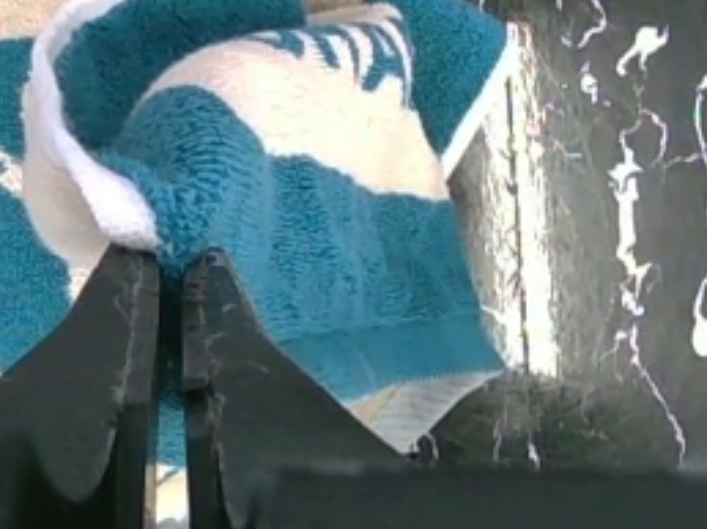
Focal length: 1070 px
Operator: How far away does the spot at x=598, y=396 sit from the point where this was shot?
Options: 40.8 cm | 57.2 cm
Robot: 40.8 cm
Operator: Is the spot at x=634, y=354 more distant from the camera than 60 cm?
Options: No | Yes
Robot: No
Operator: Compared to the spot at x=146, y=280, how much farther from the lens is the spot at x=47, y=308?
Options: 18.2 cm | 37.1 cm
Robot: 18.2 cm
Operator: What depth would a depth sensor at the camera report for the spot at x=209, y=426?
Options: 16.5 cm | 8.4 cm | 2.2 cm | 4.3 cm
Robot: 8.4 cm
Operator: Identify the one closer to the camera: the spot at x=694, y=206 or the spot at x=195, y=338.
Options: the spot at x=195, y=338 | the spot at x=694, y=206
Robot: the spot at x=195, y=338
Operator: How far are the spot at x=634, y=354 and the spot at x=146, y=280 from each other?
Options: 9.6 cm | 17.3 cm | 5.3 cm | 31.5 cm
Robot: 31.5 cm
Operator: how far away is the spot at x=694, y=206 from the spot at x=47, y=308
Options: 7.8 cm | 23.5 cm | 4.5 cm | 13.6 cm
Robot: 23.5 cm
